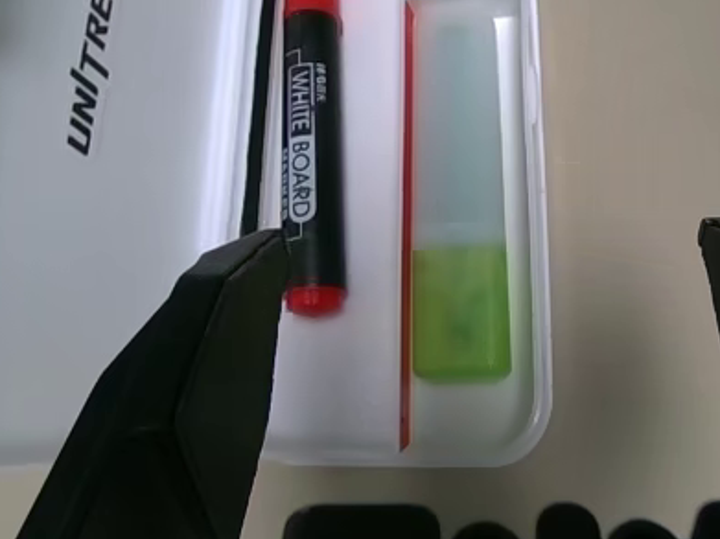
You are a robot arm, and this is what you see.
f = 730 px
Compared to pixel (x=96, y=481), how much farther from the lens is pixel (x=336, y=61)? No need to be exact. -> approximately 15 cm
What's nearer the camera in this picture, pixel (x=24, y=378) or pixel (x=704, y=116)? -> pixel (x=24, y=378)
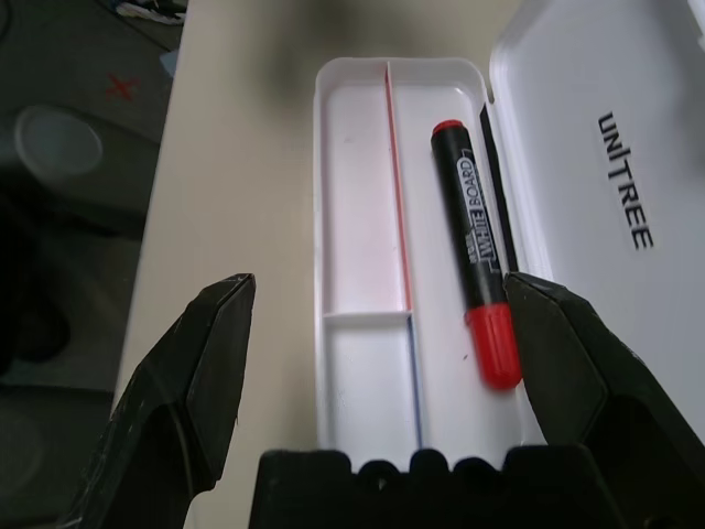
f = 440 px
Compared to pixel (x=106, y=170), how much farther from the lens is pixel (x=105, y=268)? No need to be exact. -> approximately 56 cm
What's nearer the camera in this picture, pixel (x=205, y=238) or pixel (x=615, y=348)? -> pixel (x=615, y=348)
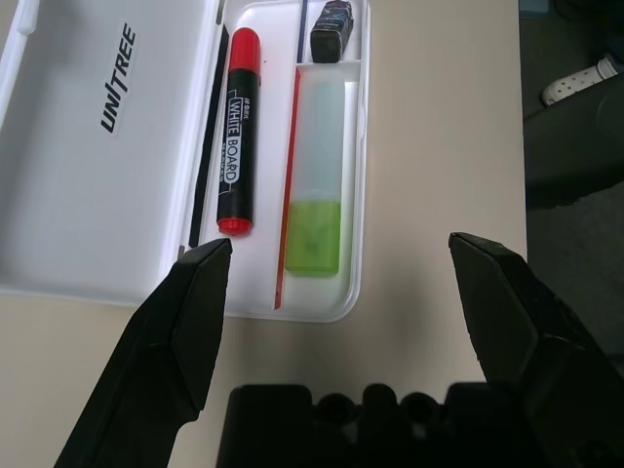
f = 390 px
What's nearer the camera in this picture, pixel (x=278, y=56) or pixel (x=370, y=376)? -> pixel (x=370, y=376)
